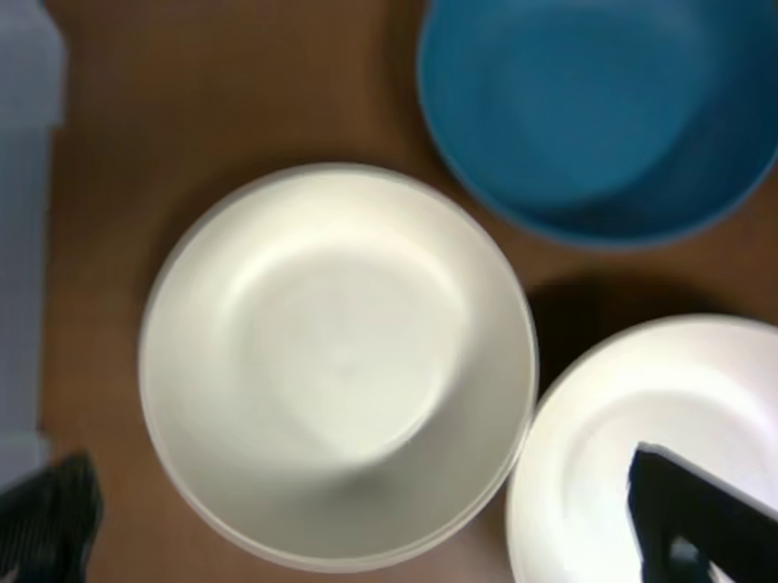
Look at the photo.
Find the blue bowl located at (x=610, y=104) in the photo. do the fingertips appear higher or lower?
lower
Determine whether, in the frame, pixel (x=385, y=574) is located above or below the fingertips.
below
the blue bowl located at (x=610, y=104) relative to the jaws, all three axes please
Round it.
right by 0.17 m; up by 0.04 m; forward by 0.29 m
